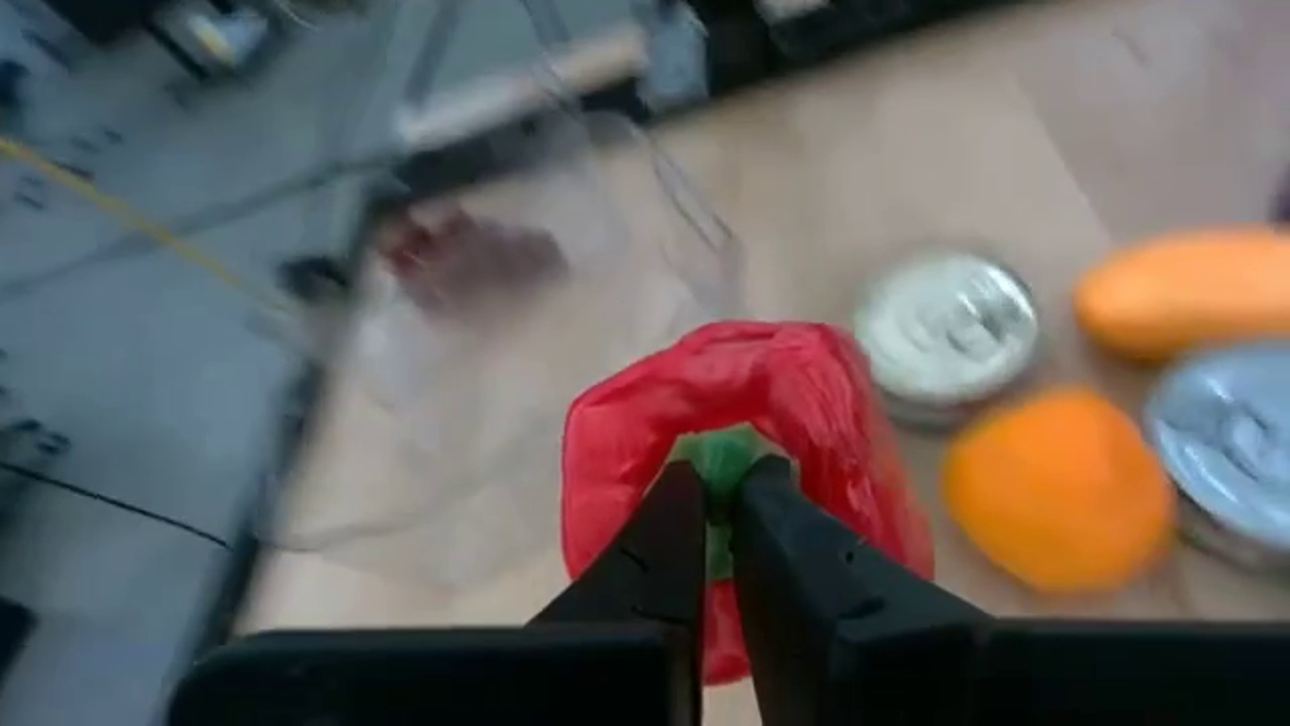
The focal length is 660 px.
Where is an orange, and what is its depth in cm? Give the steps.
Position in the image: (1059, 491)
Edge pixels: (1006, 411), (1114, 586)
Apparent size = √((1114 - 1006)² + (586 - 411)²) = 206 px
True size ≈ 6.8 cm
Distance = focal length · true size / apparent size = 660 · 6.8 / 206 = 21.8 cm
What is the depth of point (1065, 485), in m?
0.222
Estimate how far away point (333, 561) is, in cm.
41.2
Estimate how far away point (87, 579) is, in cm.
176.4
